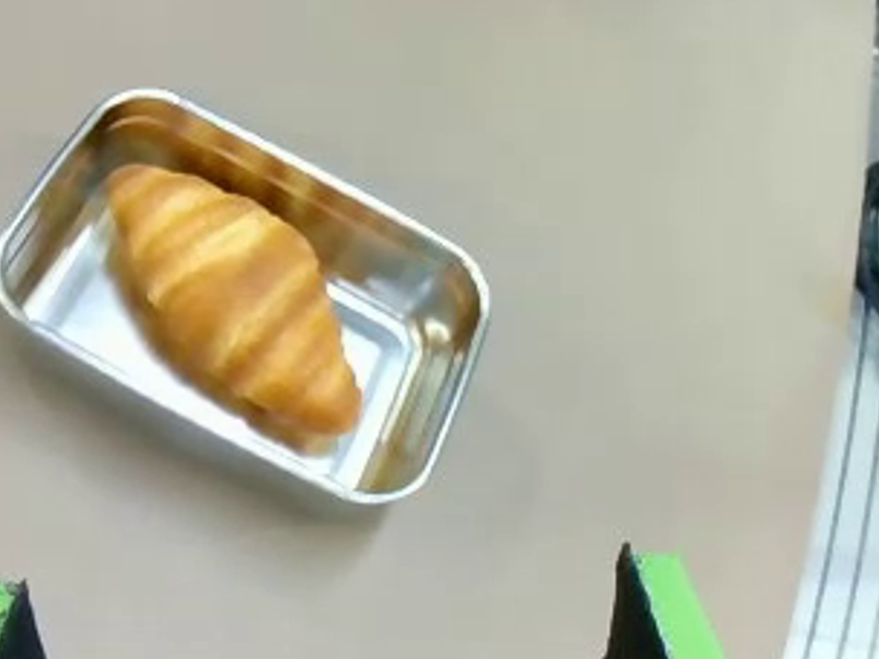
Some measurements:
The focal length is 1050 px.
> Along whichever side is longest, how long is the croissant at (226, 278)?
10.8 cm
> Grasp planning: width of the croissant at (226, 278)?
7.1 cm
> Can you tell how far the croissant at (226, 278) is from the camera?
41.7 cm
